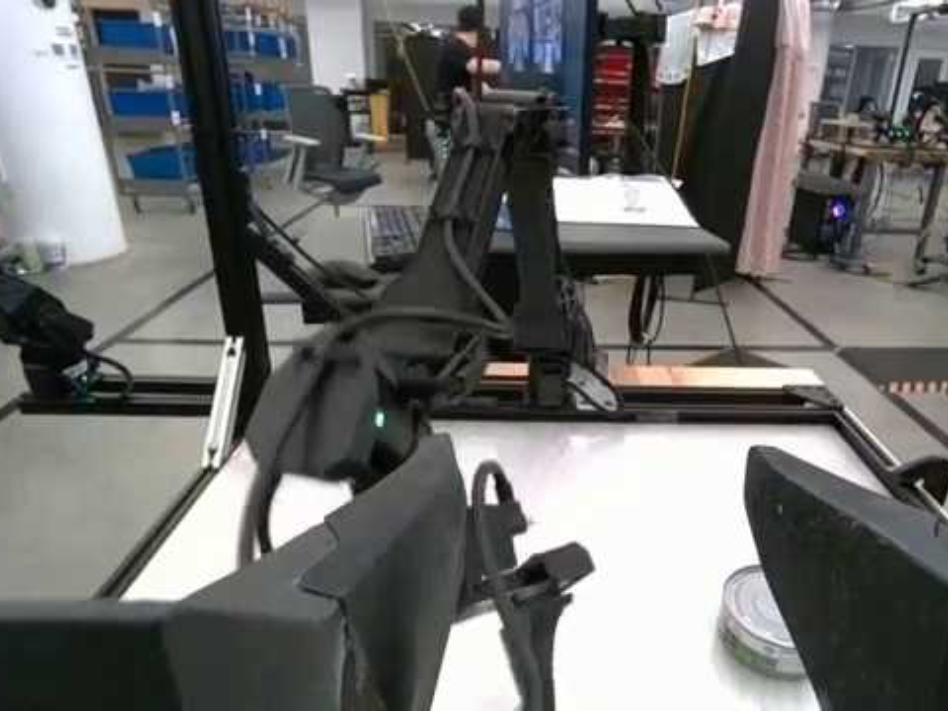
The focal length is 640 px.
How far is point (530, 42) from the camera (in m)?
1.21
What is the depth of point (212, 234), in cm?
69.1
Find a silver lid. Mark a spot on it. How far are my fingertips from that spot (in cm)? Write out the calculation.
Where the fingertips would meet: at (615, 467), depth ≈ 10.9 cm
Silver lid: at (749, 595), depth ≈ 50.1 cm
Ahead = object depth − fingertip depth = 50.1 − 10.9 = 39.2 cm
Right of the fingertips ≈ 14.4 cm
Down from the fingertips ≈ 16.8 cm
Total distance = √(ahead² + right² + down²) = √(39.2² + 14.4² + 16.8²) = 45.0 cm
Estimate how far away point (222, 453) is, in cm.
69.2
